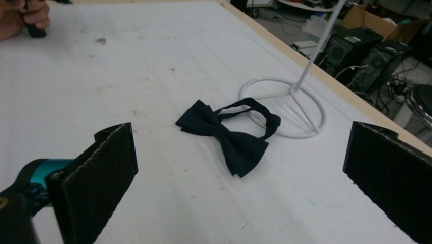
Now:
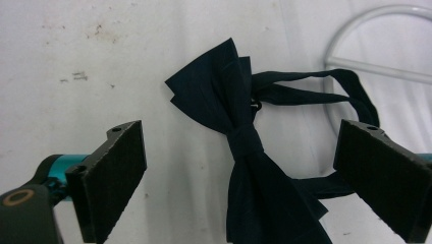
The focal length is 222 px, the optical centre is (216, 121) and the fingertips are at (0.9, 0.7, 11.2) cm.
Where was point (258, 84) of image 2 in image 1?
[217, 113]
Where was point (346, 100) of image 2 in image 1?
[253, 107]
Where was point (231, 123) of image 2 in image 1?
[213, 126]
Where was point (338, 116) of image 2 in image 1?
[254, 116]
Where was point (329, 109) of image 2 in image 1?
[249, 115]
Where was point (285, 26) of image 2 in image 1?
[218, 94]
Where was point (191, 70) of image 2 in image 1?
[185, 116]
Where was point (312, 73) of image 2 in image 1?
[236, 104]
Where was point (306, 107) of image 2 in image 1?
[239, 116]
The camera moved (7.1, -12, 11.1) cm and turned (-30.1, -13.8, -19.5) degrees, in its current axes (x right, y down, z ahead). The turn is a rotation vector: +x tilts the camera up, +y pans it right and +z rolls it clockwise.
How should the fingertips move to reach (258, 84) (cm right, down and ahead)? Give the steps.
Match in image 1: (217, 113)
Lens distortion: small
Without the rotation = (217, 113) rotated by (30.1, 13.8, 19.5) degrees = (303, -8)
Shift in y = -8 - 84 = -92 px
Pixels from centre = -8 - 121 = -129 px
Depth = (focal length · move down - pixels from centre · move ahead) / shift = (222 · (-12) - (-129) · 11.1) / (-92) = (-2664 - (-1431.9)) / (-92) = -1232.1 / (-92) = 13.4 cm
Right of the camera = (x - centre x) · depth / focal length = (258 - 216) · 13.4 / 222 = 2.5 cm
Down from the camera = (y - centre y) · depth / focal length = (84 - 121) · 13.4 / 222 = -2.2 cm
From the fingertips = (right, down, depth) - fingertips = (2.5, -2.2, 13.4) - (0.9, 0.7, 11.2) = (1.6, -2.9, 2.2) cm
Would the fingertips close on that exact spot? no
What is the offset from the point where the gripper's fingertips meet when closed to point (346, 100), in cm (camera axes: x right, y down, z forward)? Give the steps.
Match in image 1: (253, 107)
Lens distortion: small
Without the rotation = (253, 107) rotated by (30.1, 13.8, 19.5) degrees = (352, -3)
Shift in y = -3 - 100 = -103 px
Pixels from centre = -3 - 121 = -124 px
Depth = (focal length · move down - pixels from centre · move ahead) / shift = (222 · (-12) - (-124) · 11.1) / (-103) = (-2664 - (-1376.4)) / (-103) = -1287.6 / (-103) = 12.5 cm
Right of the camera = (x - centre x) · depth / focal length = (346 - 216) · 12.5 / 222 = 7.3 cm
Down from the camera = (y - centre y) · depth / focal length = (100 - 121) · 12.5 / 222 = -1.2 cm
From the fingertips = (right, down, depth) - fingertips = (7.3, -1.2, 12.5) - (0.9, 0.7, 11.2) = (6.4, -1.9, 1.3) cm
Would the fingertips close on that exact spot? no
